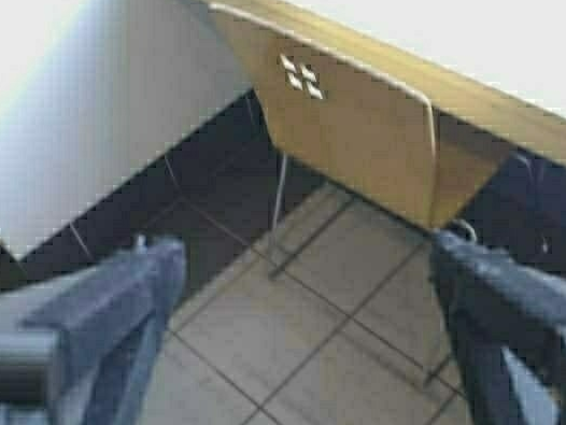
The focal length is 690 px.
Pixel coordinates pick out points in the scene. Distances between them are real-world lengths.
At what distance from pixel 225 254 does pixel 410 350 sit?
1.578 feet

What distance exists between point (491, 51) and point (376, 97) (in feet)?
0.568

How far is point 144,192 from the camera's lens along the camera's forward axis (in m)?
1.671

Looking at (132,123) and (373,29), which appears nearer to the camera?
(373,29)

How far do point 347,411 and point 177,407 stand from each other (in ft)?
1.109

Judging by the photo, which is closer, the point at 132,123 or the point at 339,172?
the point at 339,172

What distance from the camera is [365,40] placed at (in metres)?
0.955

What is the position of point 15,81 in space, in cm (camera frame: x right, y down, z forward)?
(-48.9, -24.1, 130.9)

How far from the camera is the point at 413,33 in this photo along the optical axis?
3.111ft

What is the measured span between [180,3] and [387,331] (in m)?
0.799

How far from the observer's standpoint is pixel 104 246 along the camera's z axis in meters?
1.682

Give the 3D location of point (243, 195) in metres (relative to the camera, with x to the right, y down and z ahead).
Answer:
(-0.096, -0.043, 1.720)

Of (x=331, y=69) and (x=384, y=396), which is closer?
(x=331, y=69)

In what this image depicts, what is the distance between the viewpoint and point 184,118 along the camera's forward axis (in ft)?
5.343

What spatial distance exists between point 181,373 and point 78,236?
16.38 inches

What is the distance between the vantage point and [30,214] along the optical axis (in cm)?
150.3

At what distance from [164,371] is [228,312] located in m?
0.181

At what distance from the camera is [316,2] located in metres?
1.022

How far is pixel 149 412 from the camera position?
140.7 cm

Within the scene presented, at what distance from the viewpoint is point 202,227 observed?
1672 millimetres

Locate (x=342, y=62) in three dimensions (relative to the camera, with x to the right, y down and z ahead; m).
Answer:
(0.074, -0.186, 0.858)
